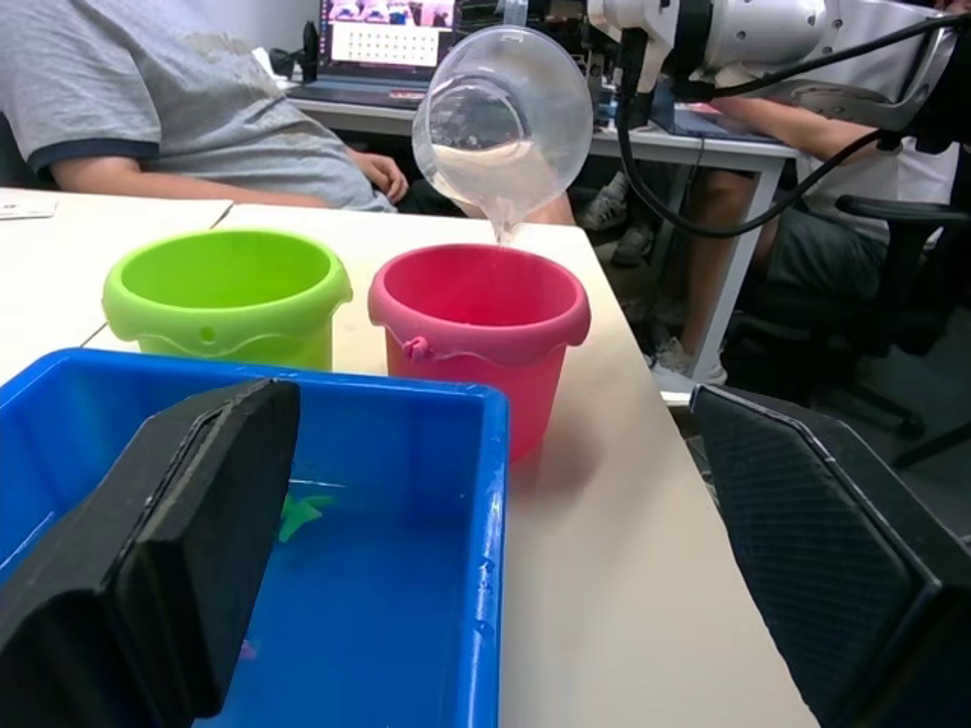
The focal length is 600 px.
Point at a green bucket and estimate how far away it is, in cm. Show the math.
Location: (223, 314)
Endpoints: (106, 281), (340, 304)
Apparent size = sqrt((340 - 106)^2 + (304 - 281)^2) = 235 px
Actual size: about 10.8 cm
Depth = focal length * actual size / apparent size = 600 * 10.8 / 235 = 27.6 cm
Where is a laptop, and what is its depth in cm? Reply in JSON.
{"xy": [383, 46], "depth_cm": 137.4}
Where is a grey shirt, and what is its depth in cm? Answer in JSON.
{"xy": [143, 82], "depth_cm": 80.6}
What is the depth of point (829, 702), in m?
0.06
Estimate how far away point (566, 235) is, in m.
0.70
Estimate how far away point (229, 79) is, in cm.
86.7
